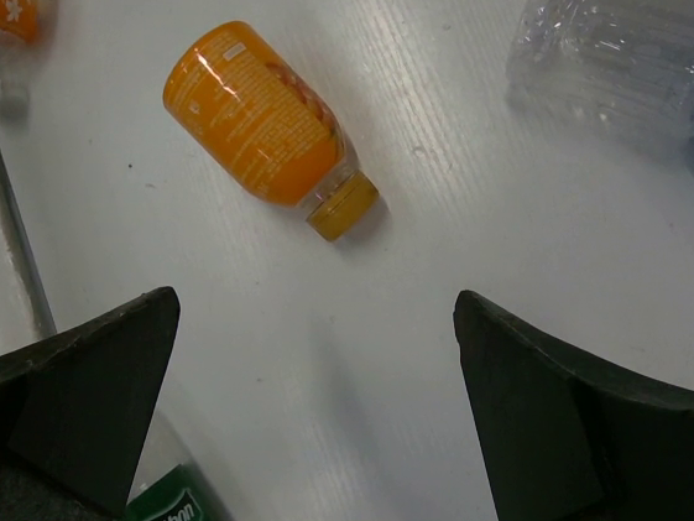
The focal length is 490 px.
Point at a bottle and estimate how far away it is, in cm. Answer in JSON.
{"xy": [235, 94], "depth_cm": 23.0}
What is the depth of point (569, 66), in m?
0.254
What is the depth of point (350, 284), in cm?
28.4
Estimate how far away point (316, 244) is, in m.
0.290
